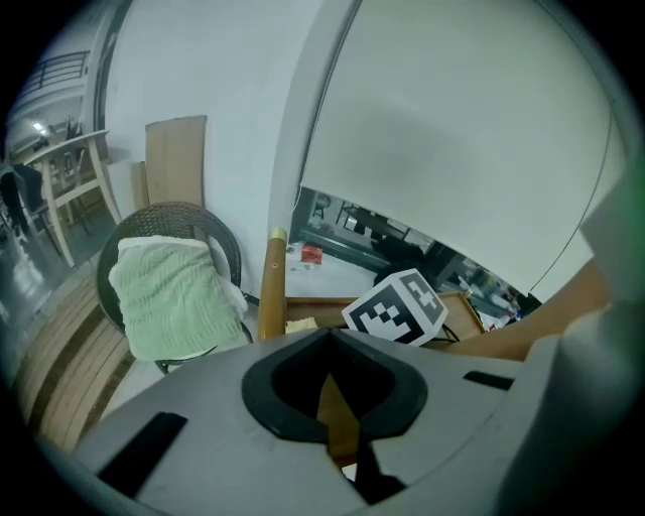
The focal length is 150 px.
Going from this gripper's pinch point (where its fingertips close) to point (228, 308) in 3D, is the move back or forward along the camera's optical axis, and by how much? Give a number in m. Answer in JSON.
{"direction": "forward", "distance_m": 0.270}

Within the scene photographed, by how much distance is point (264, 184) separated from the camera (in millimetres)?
461

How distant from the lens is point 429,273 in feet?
2.462

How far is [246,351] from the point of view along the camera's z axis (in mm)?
68

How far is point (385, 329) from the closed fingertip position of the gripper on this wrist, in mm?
46

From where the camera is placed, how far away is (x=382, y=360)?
62 millimetres

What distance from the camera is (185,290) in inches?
13.46

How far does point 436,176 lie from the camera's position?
1.583 feet

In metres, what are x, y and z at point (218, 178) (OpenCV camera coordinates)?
(-0.423, -0.305, 0.492)

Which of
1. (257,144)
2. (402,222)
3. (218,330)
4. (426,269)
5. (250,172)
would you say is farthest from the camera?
(426,269)

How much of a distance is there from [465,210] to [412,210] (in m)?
0.248

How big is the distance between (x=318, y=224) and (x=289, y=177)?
629mm

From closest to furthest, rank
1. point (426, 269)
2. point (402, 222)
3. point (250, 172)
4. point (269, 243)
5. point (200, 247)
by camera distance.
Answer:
point (269, 243) → point (250, 172) → point (200, 247) → point (402, 222) → point (426, 269)

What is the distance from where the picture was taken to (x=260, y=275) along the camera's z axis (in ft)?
2.398

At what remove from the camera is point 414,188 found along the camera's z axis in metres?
0.535

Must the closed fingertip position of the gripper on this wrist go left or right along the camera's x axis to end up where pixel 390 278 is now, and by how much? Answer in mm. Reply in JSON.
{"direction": "right", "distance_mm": 49}

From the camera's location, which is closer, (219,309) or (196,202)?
(219,309)

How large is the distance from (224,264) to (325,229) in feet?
2.338

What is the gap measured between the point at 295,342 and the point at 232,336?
443 mm

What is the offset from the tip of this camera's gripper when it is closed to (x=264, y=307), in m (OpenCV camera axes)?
(-0.071, 0.000, 0.036)

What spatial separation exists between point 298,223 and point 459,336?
0.887 m

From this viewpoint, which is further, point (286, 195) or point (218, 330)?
point (286, 195)

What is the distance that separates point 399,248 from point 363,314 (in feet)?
3.155

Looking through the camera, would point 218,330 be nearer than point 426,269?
Yes

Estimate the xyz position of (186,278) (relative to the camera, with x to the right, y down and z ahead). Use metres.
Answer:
(-0.413, 0.068, 0.361)

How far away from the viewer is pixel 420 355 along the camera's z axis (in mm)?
62

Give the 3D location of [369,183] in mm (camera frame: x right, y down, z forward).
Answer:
(178, -293, 572)
